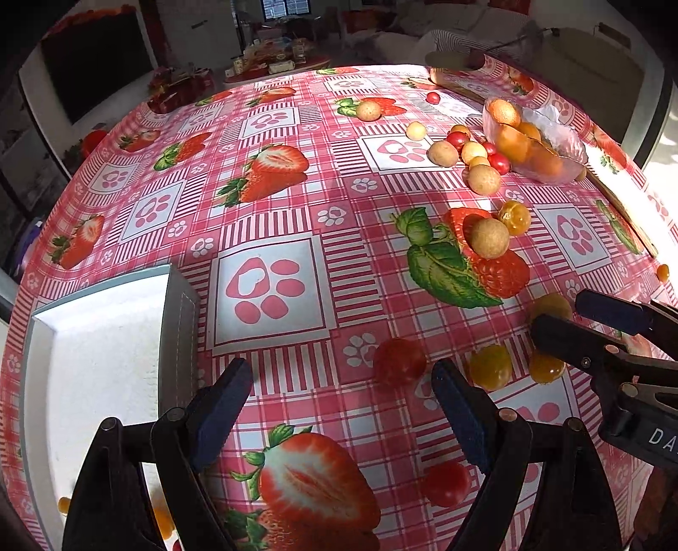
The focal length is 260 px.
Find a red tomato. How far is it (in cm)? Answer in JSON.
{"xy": [398, 362], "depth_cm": 10.7}
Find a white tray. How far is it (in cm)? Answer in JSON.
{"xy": [135, 370], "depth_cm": 12.1}
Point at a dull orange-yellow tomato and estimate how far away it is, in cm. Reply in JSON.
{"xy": [514, 215], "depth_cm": 14.2}
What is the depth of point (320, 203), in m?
0.18
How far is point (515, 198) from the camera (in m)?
0.17
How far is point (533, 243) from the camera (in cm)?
15.2
